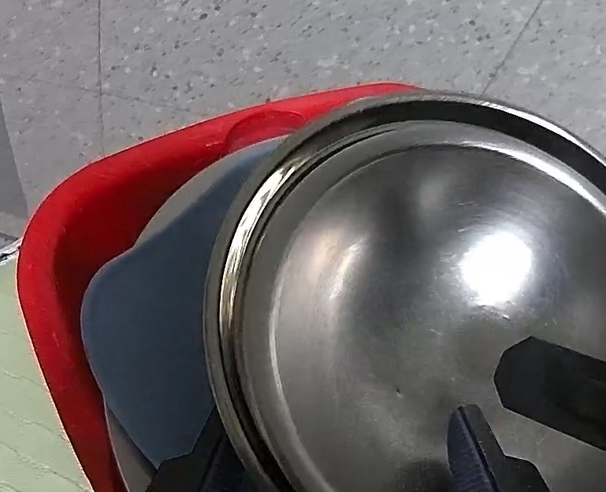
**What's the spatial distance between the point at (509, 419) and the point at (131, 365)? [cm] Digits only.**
10.7

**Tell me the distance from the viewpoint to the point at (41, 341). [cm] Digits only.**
12.6

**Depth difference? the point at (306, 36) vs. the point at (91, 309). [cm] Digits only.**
55.5

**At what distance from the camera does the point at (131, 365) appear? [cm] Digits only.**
11.5

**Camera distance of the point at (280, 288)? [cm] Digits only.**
12.5

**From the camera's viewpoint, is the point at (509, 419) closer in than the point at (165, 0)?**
yes

